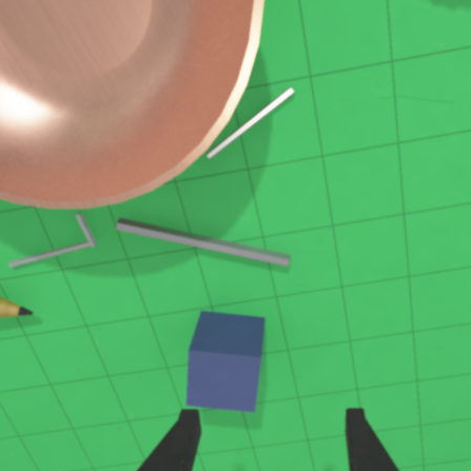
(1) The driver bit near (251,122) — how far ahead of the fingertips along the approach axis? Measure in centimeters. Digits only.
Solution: 9.8
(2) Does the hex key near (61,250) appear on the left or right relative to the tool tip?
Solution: left
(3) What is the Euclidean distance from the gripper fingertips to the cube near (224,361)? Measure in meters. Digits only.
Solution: 0.078
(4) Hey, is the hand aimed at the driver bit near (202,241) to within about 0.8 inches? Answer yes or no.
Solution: No.
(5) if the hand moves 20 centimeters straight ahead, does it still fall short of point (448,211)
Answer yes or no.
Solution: No.
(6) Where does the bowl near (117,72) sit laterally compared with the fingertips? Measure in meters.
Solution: 0.067 to the left
